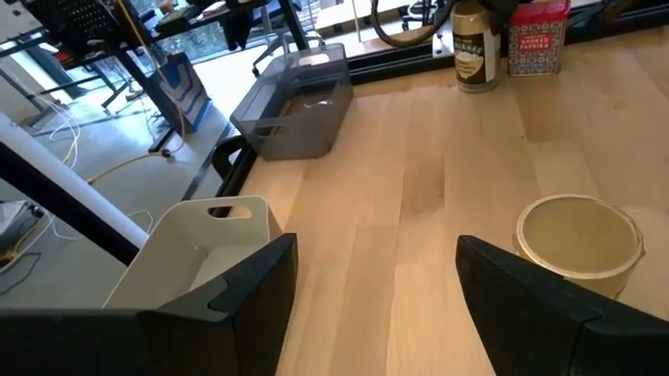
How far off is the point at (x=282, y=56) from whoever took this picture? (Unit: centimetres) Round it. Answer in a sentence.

The point at (x=282, y=56) sits 62 cm from the camera.

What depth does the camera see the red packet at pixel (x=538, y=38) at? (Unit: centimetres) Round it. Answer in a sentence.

The camera is separated from the red packet at pixel (x=538, y=38) by 43 cm.

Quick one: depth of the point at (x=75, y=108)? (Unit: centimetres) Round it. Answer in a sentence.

The distance from the camera to the point at (x=75, y=108) is 378 cm.

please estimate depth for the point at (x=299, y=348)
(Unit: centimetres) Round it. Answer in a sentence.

The point at (x=299, y=348) has a depth from the camera of 31 cm.

